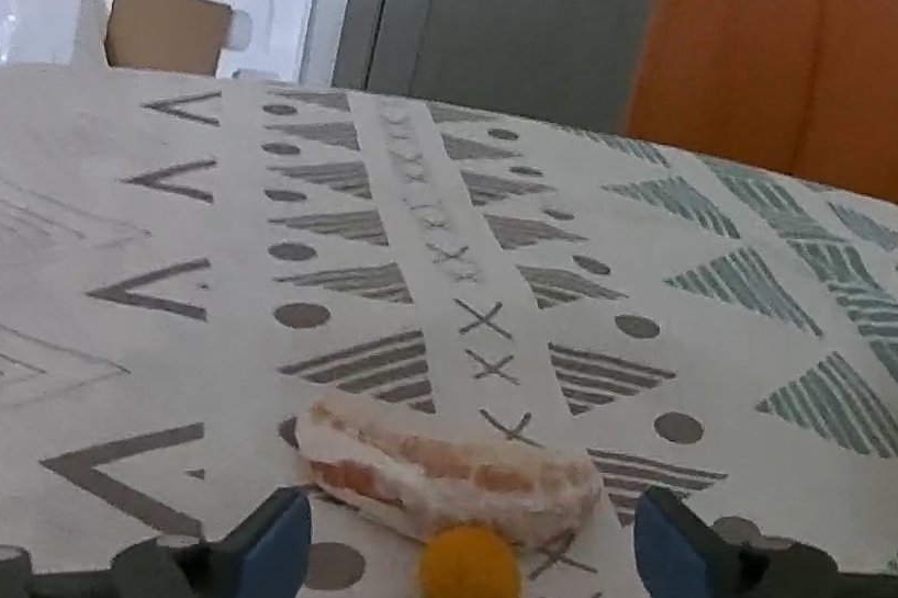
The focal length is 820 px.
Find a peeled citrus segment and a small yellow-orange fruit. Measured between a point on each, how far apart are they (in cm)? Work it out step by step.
Peeled citrus segment: pixel (453, 480), depth ≈ 20.6 cm
Small yellow-orange fruit: pixel (470, 580), depth ≈ 18.3 cm
Gap across the image ≈ 2.0 cm
Depth gap = 20.6 − 18.3 = 2.3 cm
Straight-line distance = √(gap across the image² + depth gap²) = √(2.0² + 2.3²) = 3.0 cm
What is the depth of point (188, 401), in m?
0.226
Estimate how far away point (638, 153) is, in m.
0.490
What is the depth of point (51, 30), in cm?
127.8
